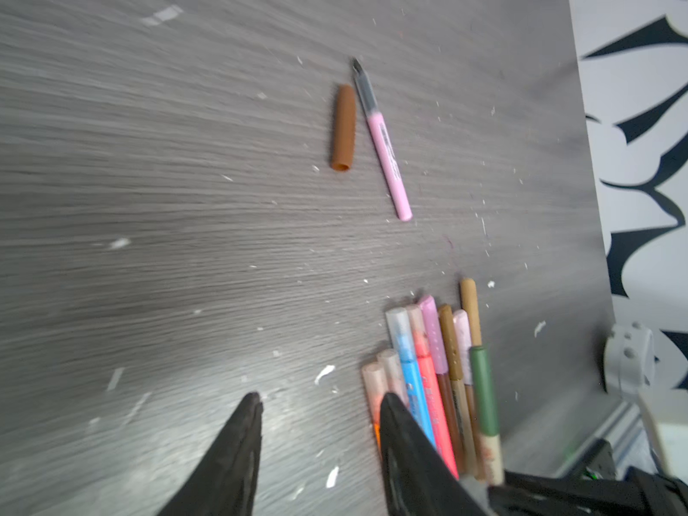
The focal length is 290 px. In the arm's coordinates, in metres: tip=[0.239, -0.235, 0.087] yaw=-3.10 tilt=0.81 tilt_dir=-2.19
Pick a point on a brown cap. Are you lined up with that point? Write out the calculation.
Brown cap: at (344, 130)
Where the gripper would land if lowered vertically: (238, 364)
Error right in the image ~ 0.065 m
Error up in the image ~ 0.141 m
Image right, in the arm's axes = (cos(yaw), sin(yaw)) = (cos(-3.10), sin(-3.10)) = (-0.999, -0.042)
Image up, in the arm's axes = (-sin(yaw), cos(yaw)) = (0.042, -0.999)
Move = error right * image right + error up * image up = 0.065 * (-0.999, -0.042) + 0.141 * (0.042, -0.999) = (-0.059, -0.144) m
Target = tip + move = (0.239, -0.235) + (-0.059, -0.144) = (0.180, -0.379) m
Distance to move = sqrt((-0.059)**2 + (-0.144)**2) = 0.156 m
Lined up (within 0.02 m)? 0.156 >= 0.02, so no
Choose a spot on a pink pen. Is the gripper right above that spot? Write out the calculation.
Pink pen: at (385, 146)
Where the gripper would land if lowered vertically: (238, 364)
Error right in the image ~ 0.106 m
Error up in the image ~ 0.141 m
Image right, in the arm's axes = (cos(yaw), sin(yaw)) = (cos(-3.10), sin(-3.10)) = (-0.999, -0.042)
Image up, in the arm's axes = (-sin(yaw), cos(yaw)) = (0.042, -0.999)
Move = error right * image right + error up * image up = 0.106 * (-0.999, -0.042) + 0.141 * (0.042, -0.999) = (-0.100, -0.145) m
Target = tip + move = (0.239, -0.235) + (-0.100, -0.145) = (0.139, -0.380) m
Distance to move = sqrt((-0.100)**2 + (-0.145)**2) = 0.176 m
Lined up (within 0.02 m)? 0.176 >= 0.02, so no
